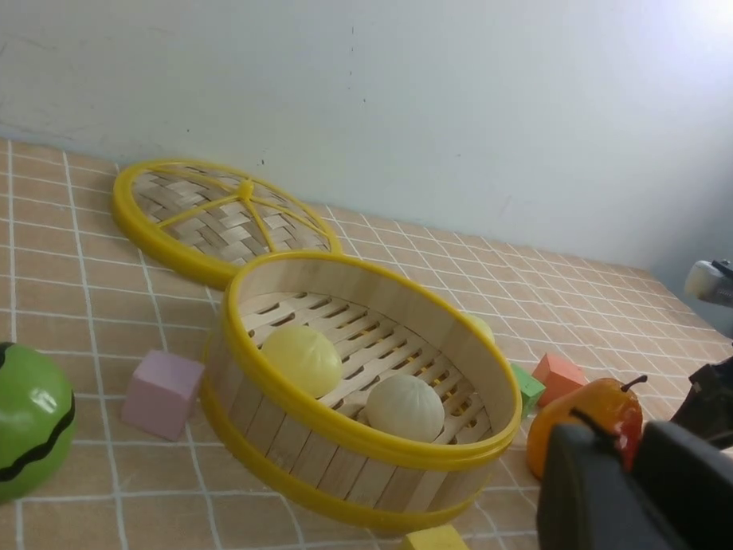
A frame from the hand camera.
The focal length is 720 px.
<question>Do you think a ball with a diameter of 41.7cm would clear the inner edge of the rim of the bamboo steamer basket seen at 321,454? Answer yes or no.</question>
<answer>No</answer>
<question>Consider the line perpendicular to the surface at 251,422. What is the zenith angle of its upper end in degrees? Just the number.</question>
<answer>88</answer>
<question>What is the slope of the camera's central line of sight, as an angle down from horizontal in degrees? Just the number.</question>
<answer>24</answer>
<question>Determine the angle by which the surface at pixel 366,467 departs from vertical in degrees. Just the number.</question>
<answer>2</answer>
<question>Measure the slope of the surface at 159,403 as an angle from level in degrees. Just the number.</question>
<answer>88</answer>
